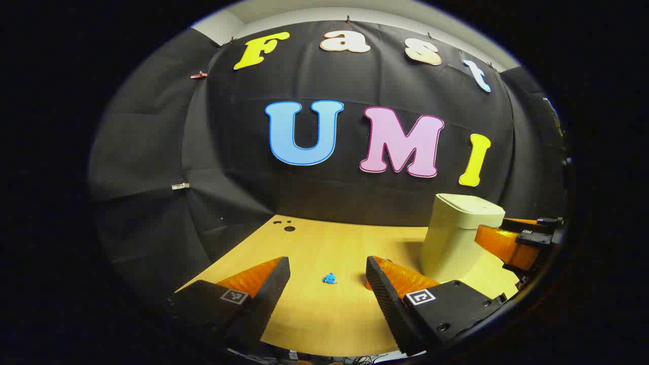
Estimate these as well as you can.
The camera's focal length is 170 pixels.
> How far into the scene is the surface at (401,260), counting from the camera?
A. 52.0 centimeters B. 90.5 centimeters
A
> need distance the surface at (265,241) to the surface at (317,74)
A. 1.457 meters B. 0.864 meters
B
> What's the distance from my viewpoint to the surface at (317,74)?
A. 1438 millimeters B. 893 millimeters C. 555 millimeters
C
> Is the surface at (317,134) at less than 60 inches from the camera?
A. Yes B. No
A
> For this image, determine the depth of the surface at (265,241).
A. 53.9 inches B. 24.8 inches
B
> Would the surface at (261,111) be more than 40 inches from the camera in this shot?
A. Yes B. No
B
